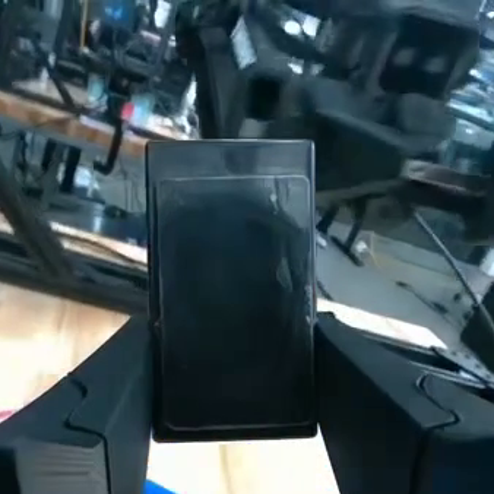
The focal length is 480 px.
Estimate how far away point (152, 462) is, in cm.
30.3
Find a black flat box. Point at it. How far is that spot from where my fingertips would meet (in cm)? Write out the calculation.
Where the fingertips would meet: pixel (242, 339), depth ≈ 10.9 cm
Black flat box: pixel (233, 304), depth ≈ 9.4 cm
Ahead = object depth - fingertip depth = 9.4 - 10.9 = -1.5 cm
Right of the fingertips ≈ -0.3 cm
Down from the fingertips ≈ -0.9 cm
Total distance = √(ahead² + right² + down²) = √((-1.5)² + (-0.3)² + (-0.9)²) = 1.8 cm
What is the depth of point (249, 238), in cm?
9.4
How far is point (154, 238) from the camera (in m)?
0.094
